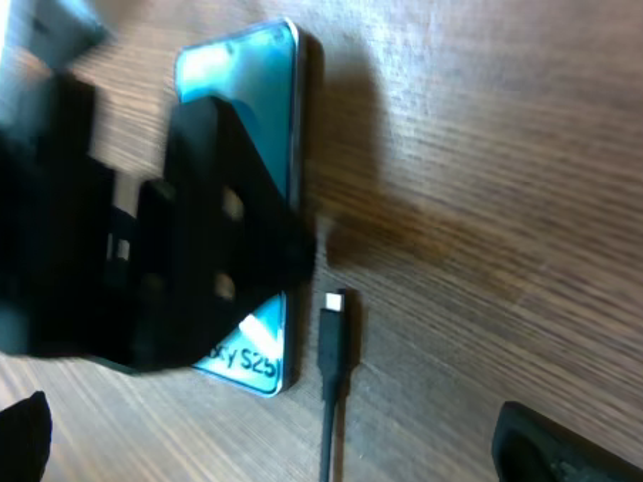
- How far do you have to raise or lower the gripper, in its own frame, to point straight at the phone? Answer in a sentence.
- On the wrist cam picture, the phone is away from where the fingers aim, vertically, by 6.2cm up.
- Looking down the gripper's axis, how far ahead of the tips is the phone? Answer in a sentence.
- In the pointing direction, the distance still to close between the jaws and the phone is 13.0cm.
- The phone: left or right of the hand? Answer in a sentence.
- Horizontally, the phone is offset from the gripper to the left.
